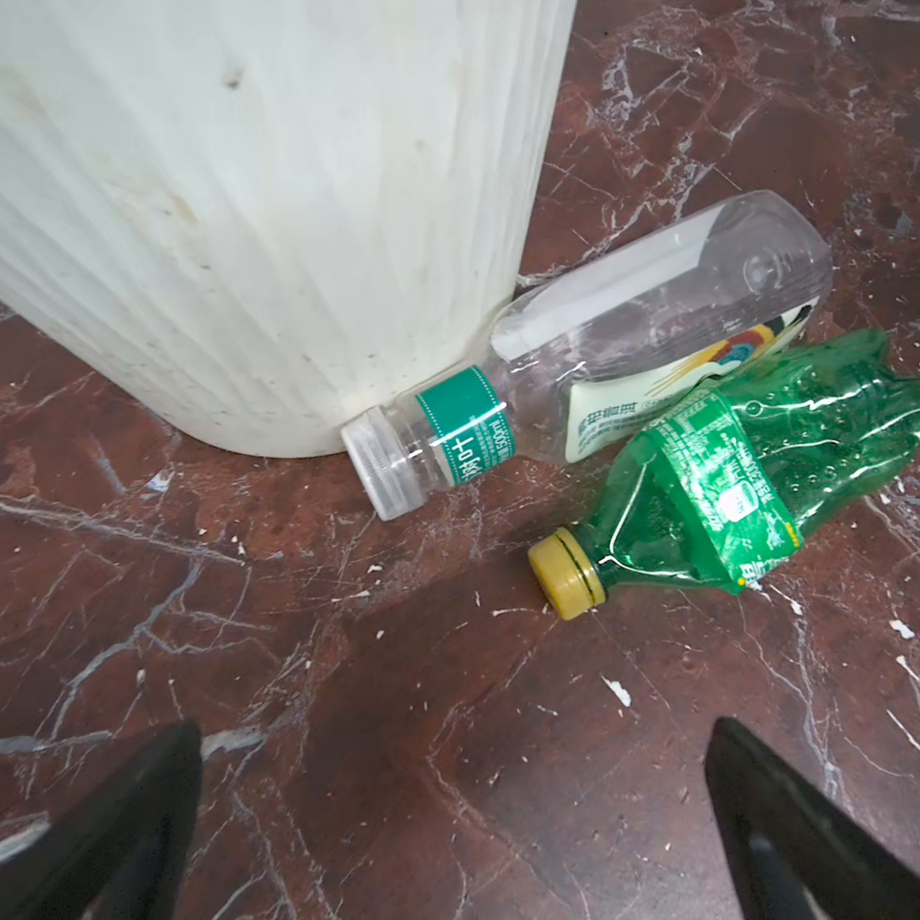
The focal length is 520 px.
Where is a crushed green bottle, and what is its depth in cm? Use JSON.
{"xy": [773, 445], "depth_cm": 19.6}
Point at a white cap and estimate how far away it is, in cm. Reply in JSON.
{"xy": [390, 481], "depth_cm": 18.9}
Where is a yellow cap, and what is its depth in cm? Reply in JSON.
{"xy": [564, 570], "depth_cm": 19.0}
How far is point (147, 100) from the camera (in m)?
0.086
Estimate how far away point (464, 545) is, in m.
0.225
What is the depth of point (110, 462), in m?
0.244
